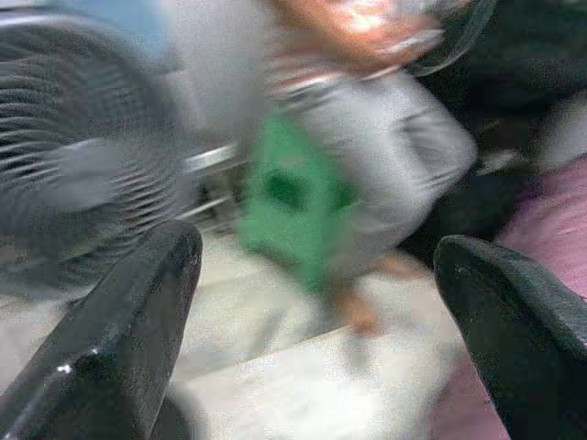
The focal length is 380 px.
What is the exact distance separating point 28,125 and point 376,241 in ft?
2.518

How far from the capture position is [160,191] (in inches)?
18.04

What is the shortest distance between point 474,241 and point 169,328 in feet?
0.244

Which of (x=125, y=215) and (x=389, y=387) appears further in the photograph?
(x=389, y=387)

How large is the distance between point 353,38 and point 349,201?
0.405 metres

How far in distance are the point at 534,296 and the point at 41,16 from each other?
1.338ft

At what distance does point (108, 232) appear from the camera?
1.393 ft

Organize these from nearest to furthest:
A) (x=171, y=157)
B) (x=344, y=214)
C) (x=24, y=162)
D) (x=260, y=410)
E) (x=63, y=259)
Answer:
(x=24, y=162) → (x=63, y=259) → (x=171, y=157) → (x=260, y=410) → (x=344, y=214)

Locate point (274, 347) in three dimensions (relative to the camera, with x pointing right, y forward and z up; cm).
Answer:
(-5.8, 101.9, -34.8)

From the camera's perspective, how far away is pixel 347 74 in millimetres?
911

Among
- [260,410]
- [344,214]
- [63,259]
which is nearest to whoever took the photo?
[63,259]

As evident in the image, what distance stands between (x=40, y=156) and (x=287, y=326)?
2.791ft

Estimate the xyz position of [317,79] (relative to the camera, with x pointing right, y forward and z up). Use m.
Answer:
(0.054, 0.924, 0.348)

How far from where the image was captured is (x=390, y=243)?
3.122ft

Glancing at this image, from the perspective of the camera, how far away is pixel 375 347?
107.1 centimetres

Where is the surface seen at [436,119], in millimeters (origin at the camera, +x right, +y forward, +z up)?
(395, 1053, 284)

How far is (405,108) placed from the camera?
3.346ft

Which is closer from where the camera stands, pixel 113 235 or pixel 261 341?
pixel 113 235

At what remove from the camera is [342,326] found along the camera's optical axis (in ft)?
3.657

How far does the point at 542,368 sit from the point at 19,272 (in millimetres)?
436

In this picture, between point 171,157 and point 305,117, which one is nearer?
point 171,157

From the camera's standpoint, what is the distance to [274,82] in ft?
3.286

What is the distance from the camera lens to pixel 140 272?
72 mm
